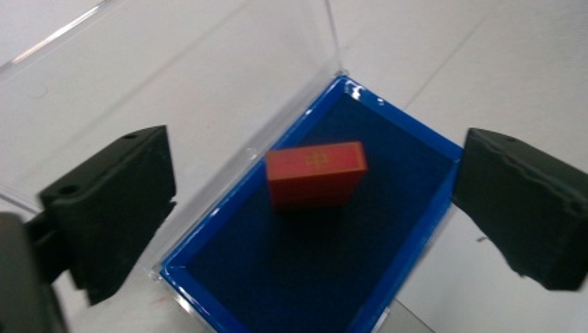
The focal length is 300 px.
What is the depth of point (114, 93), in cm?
17.9
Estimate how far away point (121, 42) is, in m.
0.195
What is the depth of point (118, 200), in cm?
6.8
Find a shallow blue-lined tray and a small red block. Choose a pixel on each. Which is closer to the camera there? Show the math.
Shallow blue-lined tray: at (415, 228), depth ~ 13.2 cm
Small red block: at (316, 174), depth ~ 10.2 cm
Compare the depths: 10.2 < 13.2
Answer: small red block
